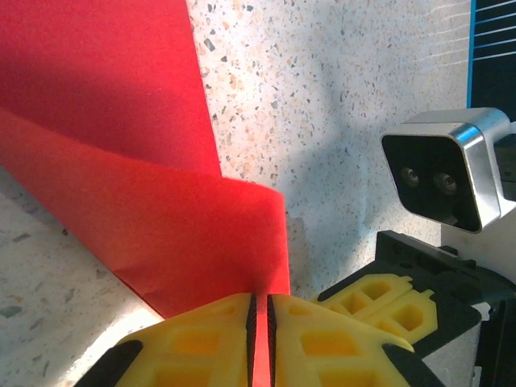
- Say the move that gets the fingers lined up with the paper seen at (x=161, y=185). Answer in a sentence.
- In the wrist camera view, aligning the jaws with the paper seen at (x=161, y=185) takes a move of 2.6 centimeters left and 3.8 centimeters up.
- From this vantage point, how far off is the paper seen at (x=161, y=185)? Answer in a sentence.
- The range from the camera to the paper seen at (x=161, y=185) is 7.9 centimeters.
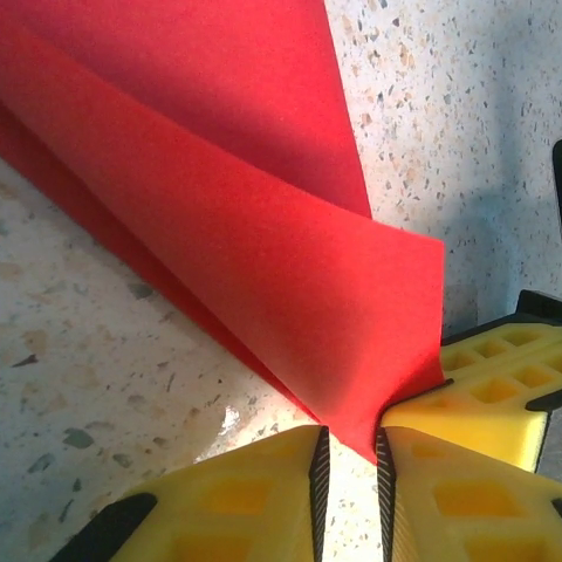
- Say the move that gets the fingers lined up with the sheet seen at (x=266, y=235). Answer in a sentence.
- In the wrist camera view, aligning the jaws with the sheet seen at (x=266, y=235) takes a move of 1.6 centimeters left and 4.3 centimeters up.
- From this vantage point, how far off is the sheet seen at (x=266, y=235)? Answer in a sentence.
- The range from the camera to the sheet seen at (x=266, y=235) is 8.0 centimeters.
